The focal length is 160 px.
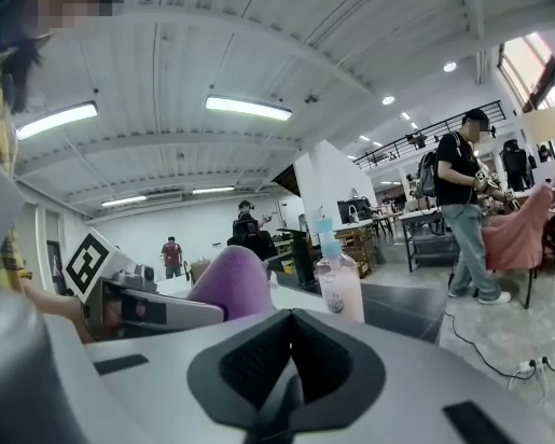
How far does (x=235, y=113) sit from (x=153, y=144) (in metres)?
1.429

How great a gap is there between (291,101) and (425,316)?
119.47 inches

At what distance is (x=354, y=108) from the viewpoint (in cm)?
235.5

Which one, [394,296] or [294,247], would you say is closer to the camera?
[394,296]

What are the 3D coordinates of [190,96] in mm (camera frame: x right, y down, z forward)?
(-1194, -1686, 1779)

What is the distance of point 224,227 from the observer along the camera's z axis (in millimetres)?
5092

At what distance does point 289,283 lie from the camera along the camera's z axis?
581 millimetres

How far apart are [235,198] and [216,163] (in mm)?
1642

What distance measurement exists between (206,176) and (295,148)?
251.0 cm

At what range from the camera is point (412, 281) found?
1.509m

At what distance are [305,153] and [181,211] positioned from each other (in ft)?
13.039

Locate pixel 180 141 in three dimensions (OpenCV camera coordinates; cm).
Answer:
(-165.9, -136.9, 244.5)

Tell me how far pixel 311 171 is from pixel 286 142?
996 mm

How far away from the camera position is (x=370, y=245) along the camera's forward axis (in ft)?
8.288

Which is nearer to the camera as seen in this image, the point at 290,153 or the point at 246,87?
the point at 246,87

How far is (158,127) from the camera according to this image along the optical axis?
83.93 inches

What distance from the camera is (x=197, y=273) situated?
4588mm

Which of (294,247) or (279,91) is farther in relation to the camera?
(279,91)

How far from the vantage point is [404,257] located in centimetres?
210.2

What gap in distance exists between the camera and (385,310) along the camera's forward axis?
0.249 meters

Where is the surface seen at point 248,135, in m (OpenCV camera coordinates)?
(-0.602, -1.749, 3.084)

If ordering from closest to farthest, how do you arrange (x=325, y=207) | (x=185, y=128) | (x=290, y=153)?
(x=185, y=128), (x=325, y=207), (x=290, y=153)

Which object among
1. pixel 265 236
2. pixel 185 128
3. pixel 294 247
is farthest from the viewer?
pixel 185 128
